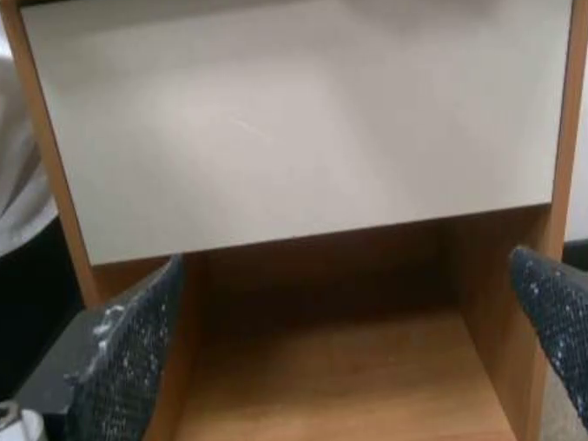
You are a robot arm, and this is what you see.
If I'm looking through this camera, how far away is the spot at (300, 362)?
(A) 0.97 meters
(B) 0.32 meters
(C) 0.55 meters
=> (C) 0.55 meters
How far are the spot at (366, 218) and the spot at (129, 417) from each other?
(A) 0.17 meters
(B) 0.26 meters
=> (B) 0.26 meters
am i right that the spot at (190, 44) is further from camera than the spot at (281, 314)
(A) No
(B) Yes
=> (A) No
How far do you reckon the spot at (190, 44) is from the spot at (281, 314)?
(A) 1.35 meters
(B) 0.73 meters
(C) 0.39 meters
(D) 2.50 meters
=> (C) 0.39 meters
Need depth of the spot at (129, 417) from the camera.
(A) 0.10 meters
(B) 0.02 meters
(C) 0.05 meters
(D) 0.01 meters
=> (A) 0.10 meters
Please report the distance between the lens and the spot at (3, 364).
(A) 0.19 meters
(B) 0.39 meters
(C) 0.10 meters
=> (B) 0.39 meters
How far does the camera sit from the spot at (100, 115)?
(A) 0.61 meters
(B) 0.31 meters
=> (B) 0.31 meters
